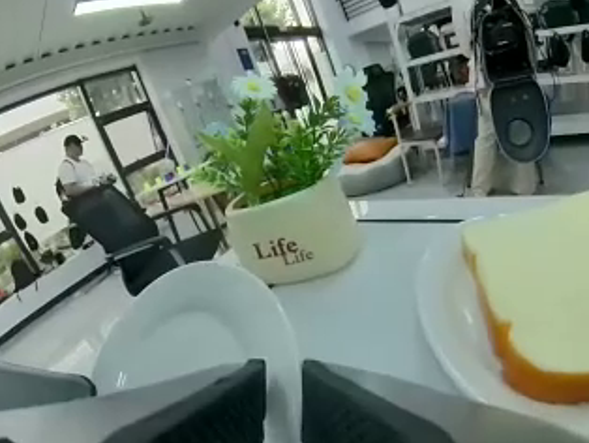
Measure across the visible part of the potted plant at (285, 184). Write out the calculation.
Physical size ≈ 14.5 cm
Endpoints: (285, 113), (285, 282)
Size in the image = 282 - 113 = 169 px
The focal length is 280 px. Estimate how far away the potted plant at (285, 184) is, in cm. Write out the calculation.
Distance from the camera = focal length * physical size / size in the image = 280 * 14.5 / 169 = 24.0 cm
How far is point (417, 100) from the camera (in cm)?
238.2
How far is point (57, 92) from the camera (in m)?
3.051
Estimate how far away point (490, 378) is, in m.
0.103
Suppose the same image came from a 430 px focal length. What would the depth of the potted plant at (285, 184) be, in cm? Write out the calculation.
Distance from the camera = focal length * physical size / size in the image = 430 * 14.5 / 169 = 36.9 cm
